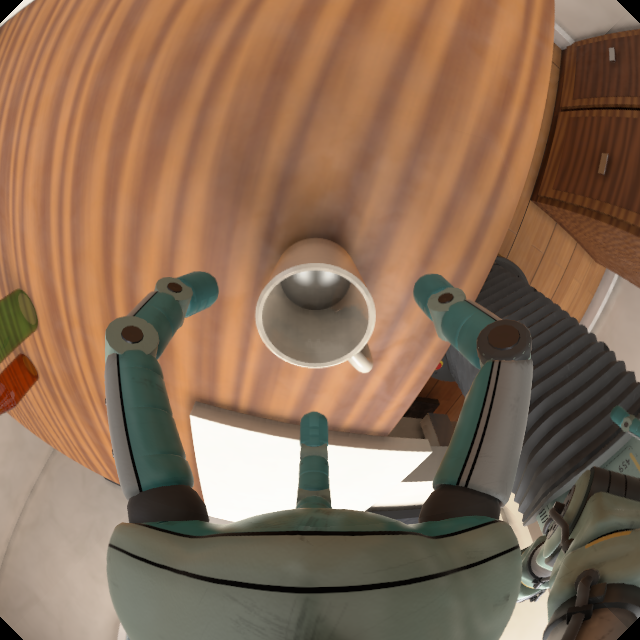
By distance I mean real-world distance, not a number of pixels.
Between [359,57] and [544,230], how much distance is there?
1.32 metres

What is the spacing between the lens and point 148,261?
0.20 m

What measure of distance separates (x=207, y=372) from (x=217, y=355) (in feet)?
0.10

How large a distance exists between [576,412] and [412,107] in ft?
1.66

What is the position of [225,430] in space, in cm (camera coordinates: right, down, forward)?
(-11.4, 13.3, 28.3)

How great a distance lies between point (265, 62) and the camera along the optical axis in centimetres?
12.6

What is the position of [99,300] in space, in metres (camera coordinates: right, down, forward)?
(-0.246, -0.022, 0.221)

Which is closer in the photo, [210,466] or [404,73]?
[404,73]

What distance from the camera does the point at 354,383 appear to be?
278mm

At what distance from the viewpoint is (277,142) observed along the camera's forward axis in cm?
16.1

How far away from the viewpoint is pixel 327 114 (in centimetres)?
15.1

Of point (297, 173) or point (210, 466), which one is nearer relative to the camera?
point (297, 173)

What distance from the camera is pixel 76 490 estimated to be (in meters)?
1.56

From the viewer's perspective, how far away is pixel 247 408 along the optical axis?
298 mm

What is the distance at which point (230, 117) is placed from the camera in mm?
148

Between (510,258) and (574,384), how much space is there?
2.859 feet

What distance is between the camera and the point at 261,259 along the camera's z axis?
0.21 metres

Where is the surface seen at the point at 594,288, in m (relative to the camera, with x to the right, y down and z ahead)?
(1.781, -0.204, 1.028)

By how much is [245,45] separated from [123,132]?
12.5 centimetres

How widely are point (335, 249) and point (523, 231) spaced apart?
48.04 inches

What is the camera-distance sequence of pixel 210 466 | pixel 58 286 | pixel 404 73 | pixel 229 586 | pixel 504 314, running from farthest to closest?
pixel 504 314 > pixel 210 466 > pixel 58 286 > pixel 404 73 > pixel 229 586

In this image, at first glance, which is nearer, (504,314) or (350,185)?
(350,185)

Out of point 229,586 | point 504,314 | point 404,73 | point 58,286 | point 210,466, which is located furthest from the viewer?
point 504,314
